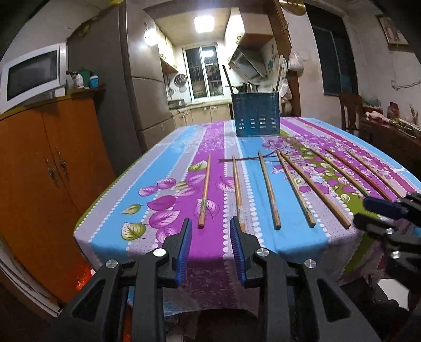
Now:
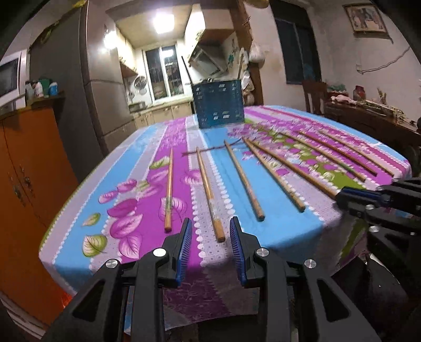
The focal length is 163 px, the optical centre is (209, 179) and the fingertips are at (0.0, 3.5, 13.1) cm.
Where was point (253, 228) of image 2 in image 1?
[270, 235]
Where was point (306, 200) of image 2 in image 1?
[319, 217]
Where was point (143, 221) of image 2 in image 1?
[179, 217]
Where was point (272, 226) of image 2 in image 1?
[286, 235]
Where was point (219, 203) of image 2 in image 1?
[246, 210]
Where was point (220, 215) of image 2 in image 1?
[245, 220]
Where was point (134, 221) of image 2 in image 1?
[172, 215]
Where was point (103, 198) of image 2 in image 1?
[143, 192]
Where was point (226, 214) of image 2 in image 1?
[251, 219]
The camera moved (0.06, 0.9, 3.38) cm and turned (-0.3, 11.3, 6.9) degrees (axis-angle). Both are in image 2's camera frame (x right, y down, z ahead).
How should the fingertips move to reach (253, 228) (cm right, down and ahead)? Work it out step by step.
Same point in image 1: (270, 235)
Lens distortion: too large to triangulate
Depth ≈ 13.8 cm
Right of the camera ≈ 3.9 cm
Down from the camera ≈ 4.5 cm
Offset = (right, down, depth) − fingertips = (3.9, 4.5, 13.8) − (0.0, 3.5, 13.1) = (3.9, 1.0, 0.7) cm
Between the fingers? maybe
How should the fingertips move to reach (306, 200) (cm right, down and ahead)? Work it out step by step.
Same point in image 1: (319, 217)
Lens distortion: too large to triangulate
Depth ≈ 15.3 cm
Right of the camera ≈ 10.5 cm
Down from the camera ≈ 2.3 cm
Offset = (right, down, depth) − fingertips = (10.5, 2.3, 15.3) − (0.0, 3.5, 13.1) = (10.5, -1.2, 2.2) cm
Between the fingers? no
